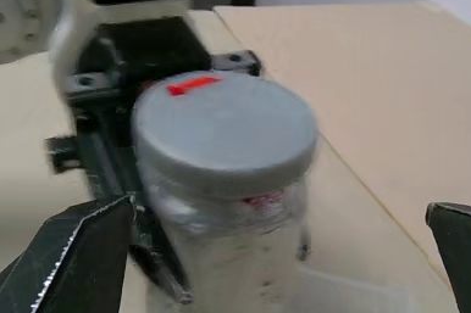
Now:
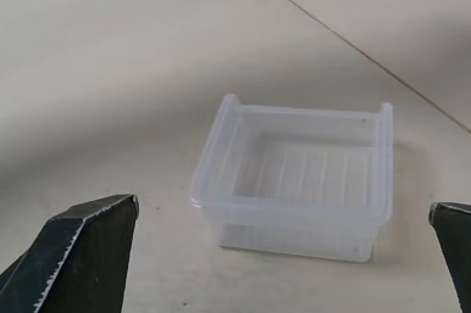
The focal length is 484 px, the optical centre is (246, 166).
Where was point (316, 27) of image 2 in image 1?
[340, 169]
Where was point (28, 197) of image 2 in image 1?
hidden
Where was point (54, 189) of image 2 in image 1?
hidden
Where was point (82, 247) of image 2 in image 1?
on the gripper
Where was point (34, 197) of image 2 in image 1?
hidden
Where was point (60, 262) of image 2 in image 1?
on the gripper
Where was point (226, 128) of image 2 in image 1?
hidden
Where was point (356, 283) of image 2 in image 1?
out of view
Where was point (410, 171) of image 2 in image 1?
out of view
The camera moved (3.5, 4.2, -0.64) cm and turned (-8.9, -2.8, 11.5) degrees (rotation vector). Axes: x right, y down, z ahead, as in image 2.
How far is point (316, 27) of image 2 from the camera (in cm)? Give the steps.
In image 1: (340, 169)
Lens distortion: small
With the camera's turn undone = (340, 169) rotated by (8.9, 2.8, -11.5) degrees = (357, 72)
Parallax in y = 72 − 27 = 45 px
Pixels from centre = 72 − 166 = -94 px
Depth = (focal length × move down − pixels from centre × move ahead) ÷ parallax = (484 × 4.2 − (-94) × (-0.64)) ÷ 45 = (2032.8 − 60.16) ÷ 45 = 1972.64 ÷ 45 = 43.8 cm
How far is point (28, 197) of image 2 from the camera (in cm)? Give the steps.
In image 1: hidden, so can't triangulate
Estimated depth ≈ 30.4 cm
